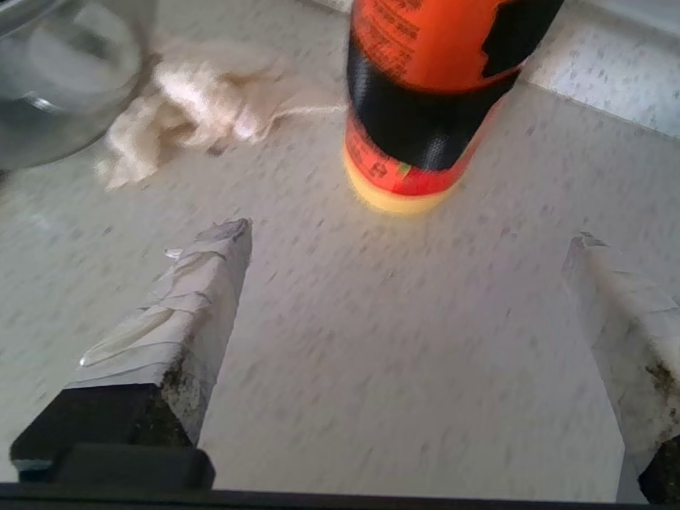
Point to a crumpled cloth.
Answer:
(193, 100)

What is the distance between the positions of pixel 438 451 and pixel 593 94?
0.208m

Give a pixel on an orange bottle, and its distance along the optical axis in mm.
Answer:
(434, 92), 140 mm

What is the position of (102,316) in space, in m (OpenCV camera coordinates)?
(-0.099, 0.026, 0.196)

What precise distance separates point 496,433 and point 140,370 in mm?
157

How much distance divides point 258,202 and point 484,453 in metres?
0.148

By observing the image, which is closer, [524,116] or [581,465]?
[581,465]

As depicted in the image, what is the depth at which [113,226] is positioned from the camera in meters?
0.210

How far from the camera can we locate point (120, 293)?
200 millimetres

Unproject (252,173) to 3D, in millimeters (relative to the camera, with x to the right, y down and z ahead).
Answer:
(-41, -39, 222)

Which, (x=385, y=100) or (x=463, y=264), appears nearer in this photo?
(x=385, y=100)

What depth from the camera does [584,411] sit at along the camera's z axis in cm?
19.2

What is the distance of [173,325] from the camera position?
8.9cm

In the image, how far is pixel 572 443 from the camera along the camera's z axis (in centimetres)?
18.7

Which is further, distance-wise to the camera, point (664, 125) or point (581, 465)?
point (664, 125)

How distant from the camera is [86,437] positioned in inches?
2.67

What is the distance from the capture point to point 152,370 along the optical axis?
0.258 feet

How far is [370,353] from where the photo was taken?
7.74 inches

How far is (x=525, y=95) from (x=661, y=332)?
197 mm

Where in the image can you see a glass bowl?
(17, 77)
